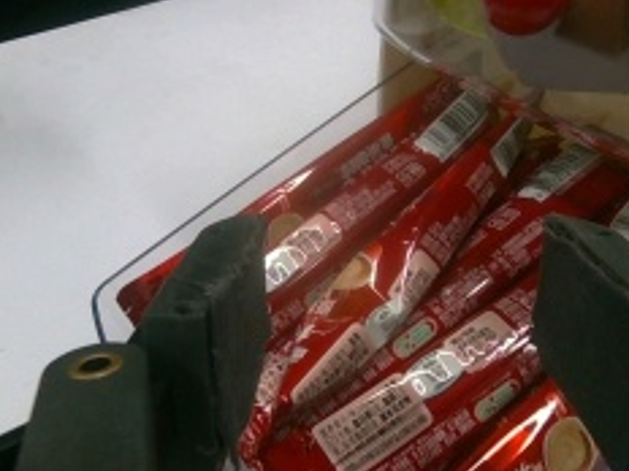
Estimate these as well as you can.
Camera-to-red coffee-stick sachets at 413,296 range (inches)? Leave out the unit. 6.0
Which sits in front relative to the camera, the spot at pixel 399,323 or the spot at pixel 305,247? spot at pixel 399,323
What's the distance to the spot at pixel 559,429 from the camera position (inches)? Leave out the unit. 4.9
For the log: distance between the red coffee-stick sachets at 413,296 and the spot at pixel 305,247 (inches)? Leave out the unit. 1.4
Which has the lower depth value, the spot at pixel 454,174 or the spot at pixel 93,361? spot at pixel 93,361
